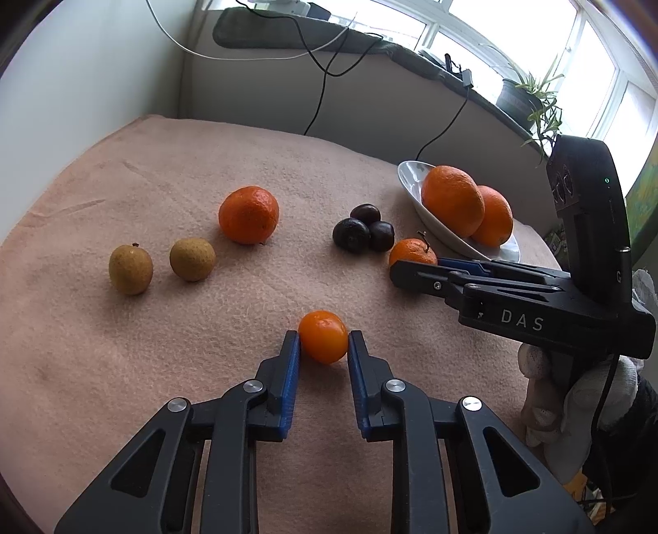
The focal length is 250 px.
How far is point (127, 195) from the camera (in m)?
0.154
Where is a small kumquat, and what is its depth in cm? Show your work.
Location: (323, 336)
Edge pixels: (317, 310), (330, 364)
Apparent size = sqrt((330 - 317)**2 + (364 - 310)**2) = 56 px
Physical size ~ 2.7 cm
Depth = focal length * physical size / apparent size = 250 * 2.7 / 56 = 12.1 cm
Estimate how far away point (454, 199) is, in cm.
19.5
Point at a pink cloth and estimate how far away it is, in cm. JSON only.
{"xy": [165, 173], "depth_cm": 18.3}
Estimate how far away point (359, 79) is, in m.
0.349
